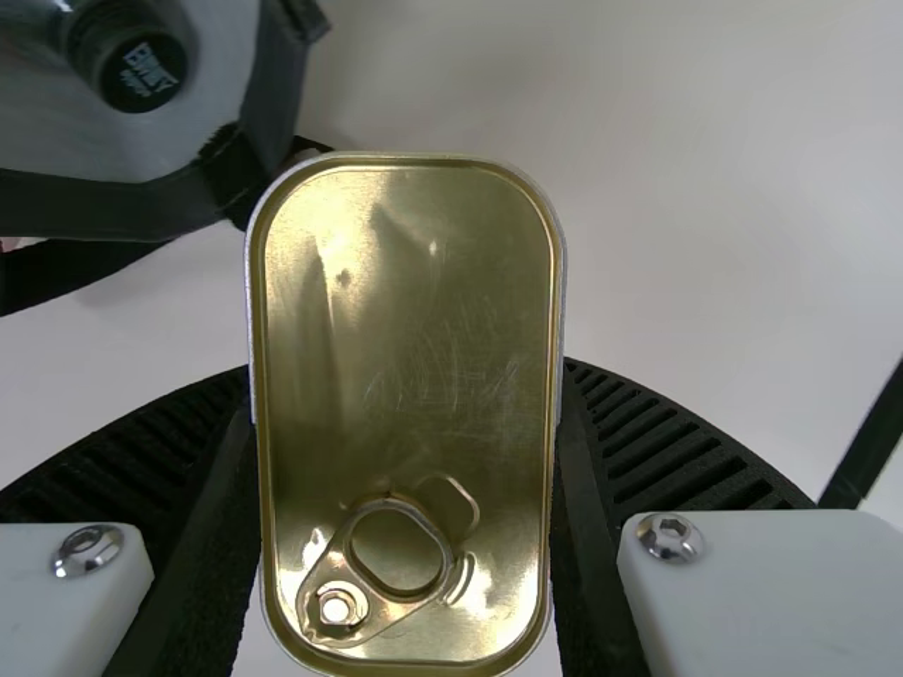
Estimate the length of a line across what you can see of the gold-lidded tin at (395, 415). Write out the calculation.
Real span ≈ 5.1 cm
Endpoints: (256, 415), (556, 415)
Span in pixels = 556 - 256 = 300 px
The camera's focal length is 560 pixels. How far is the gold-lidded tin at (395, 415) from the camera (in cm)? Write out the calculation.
Depth = focal length · real span / span in pixels = 560 · 5.1 / 300 = 9.5 cm
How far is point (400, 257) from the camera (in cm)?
9.2
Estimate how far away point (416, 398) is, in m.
0.094
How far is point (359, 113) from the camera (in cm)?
25.4
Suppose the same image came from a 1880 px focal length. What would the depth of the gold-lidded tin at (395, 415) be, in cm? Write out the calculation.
Depth = focal length · real span / span in pixels = 1880 · 5.1 / 300 = 32.0 cm
